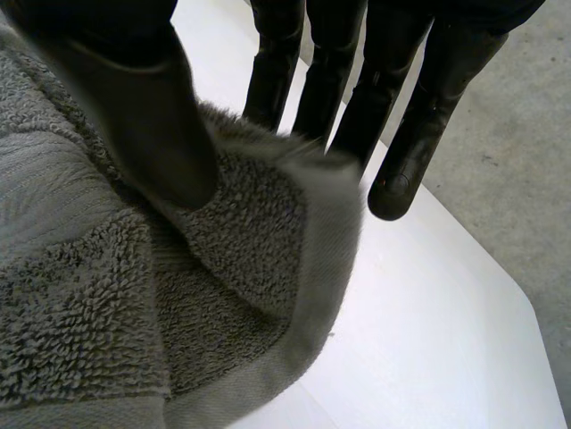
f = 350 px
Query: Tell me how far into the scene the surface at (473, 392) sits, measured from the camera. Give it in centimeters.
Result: I'd say 29.0cm.
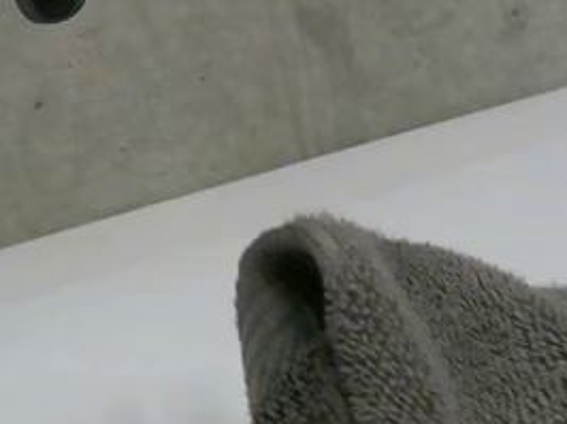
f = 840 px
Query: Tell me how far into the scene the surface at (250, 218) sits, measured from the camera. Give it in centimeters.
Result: I'd say 59.8cm.
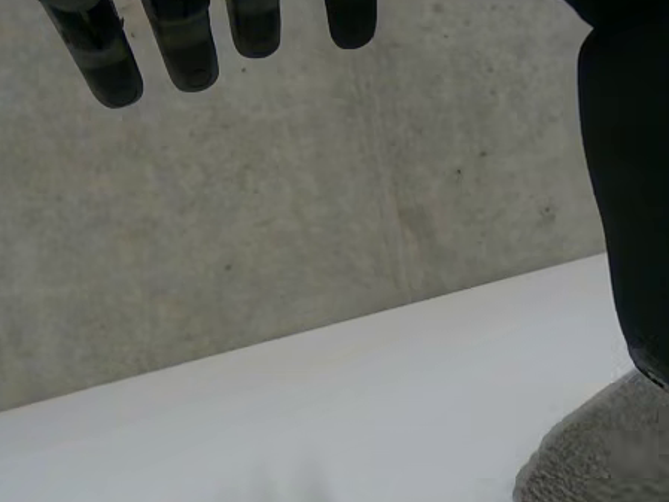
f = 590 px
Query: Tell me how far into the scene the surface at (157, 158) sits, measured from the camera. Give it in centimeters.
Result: I'd say 68.3cm.
